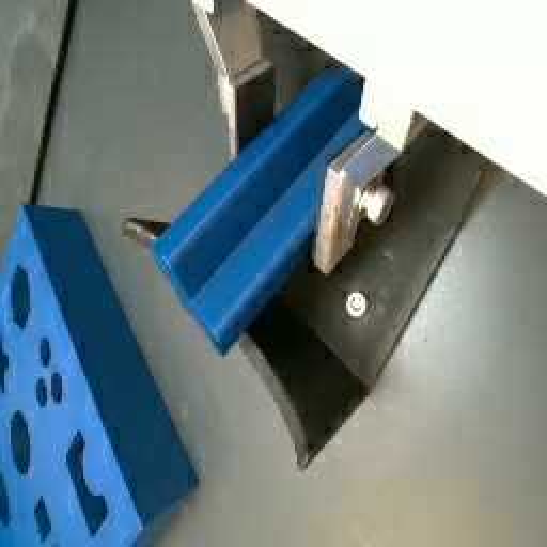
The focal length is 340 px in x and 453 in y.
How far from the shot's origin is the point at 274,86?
14.4cm

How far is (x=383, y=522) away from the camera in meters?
0.173

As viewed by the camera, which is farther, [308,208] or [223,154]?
[223,154]

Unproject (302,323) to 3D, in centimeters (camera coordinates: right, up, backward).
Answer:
(1.9, -2.0, -18.5)

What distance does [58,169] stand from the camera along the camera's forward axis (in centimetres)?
34.7

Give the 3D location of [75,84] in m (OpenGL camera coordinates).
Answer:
(-0.188, 0.142, -0.326)

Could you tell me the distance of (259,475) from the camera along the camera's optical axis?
0.215 metres

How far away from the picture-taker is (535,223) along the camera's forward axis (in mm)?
137

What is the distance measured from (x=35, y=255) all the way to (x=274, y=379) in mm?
240

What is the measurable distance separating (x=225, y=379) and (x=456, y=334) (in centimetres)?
14.2

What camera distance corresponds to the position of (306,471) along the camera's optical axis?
19.7 cm

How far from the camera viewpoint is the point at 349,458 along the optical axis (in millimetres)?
182

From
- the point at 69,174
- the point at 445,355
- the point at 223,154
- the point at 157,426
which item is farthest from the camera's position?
the point at 69,174

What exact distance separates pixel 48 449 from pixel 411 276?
0.287 meters

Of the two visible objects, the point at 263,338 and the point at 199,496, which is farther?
the point at 199,496

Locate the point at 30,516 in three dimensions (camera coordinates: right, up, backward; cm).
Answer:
(-20.2, -15.4, -28.4)

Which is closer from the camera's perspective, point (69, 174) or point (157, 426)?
point (157, 426)

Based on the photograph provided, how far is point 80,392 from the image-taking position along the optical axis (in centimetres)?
23.7

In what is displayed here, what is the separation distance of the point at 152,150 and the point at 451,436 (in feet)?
0.812

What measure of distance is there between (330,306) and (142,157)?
0.610 feet

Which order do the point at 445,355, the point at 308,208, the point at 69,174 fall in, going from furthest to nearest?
the point at 69,174
the point at 445,355
the point at 308,208

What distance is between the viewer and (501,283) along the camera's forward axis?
14.3 centimetres

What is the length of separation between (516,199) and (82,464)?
11.94 inches
